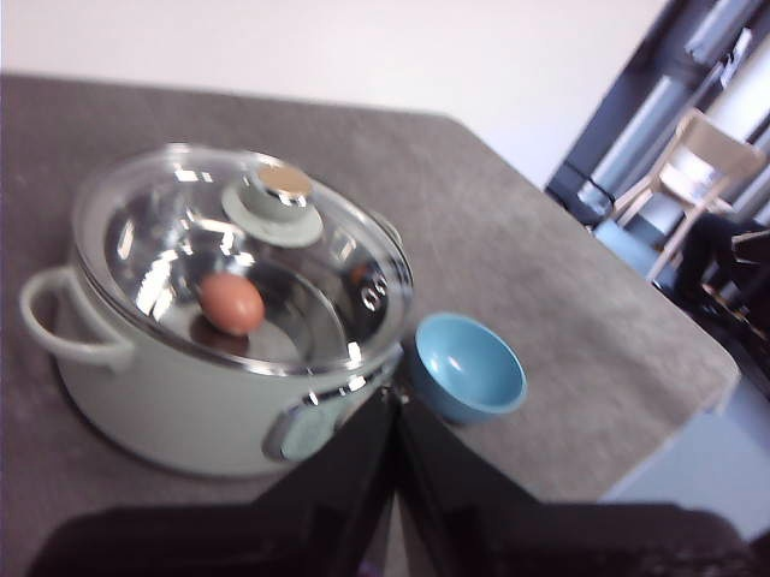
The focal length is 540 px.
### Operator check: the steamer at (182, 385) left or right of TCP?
left

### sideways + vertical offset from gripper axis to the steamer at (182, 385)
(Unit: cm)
left: 11.9 cm, then down: 8.7 cm

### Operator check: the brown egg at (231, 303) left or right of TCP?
left

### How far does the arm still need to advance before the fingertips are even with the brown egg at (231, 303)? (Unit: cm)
approximately 26.9 cm

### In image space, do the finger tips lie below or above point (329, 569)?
above

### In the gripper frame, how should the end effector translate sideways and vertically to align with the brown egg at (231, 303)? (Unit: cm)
left: 12.3 cm, then down: 8.3 cm

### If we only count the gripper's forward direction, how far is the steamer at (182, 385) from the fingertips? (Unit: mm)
approximately 156 mm

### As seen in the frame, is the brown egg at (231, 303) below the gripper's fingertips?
no

